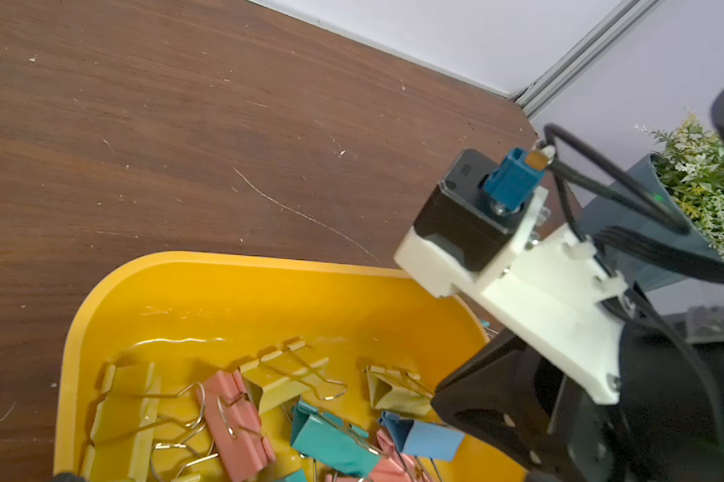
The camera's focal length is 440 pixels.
Side offset from my fingertips to the yellow clip @ [397, 392] (centimeters)? Answer: right 6.6 cm
The yellow clip @ [397, 392] — depth (centimeters)? Answer: about 29.5 cm
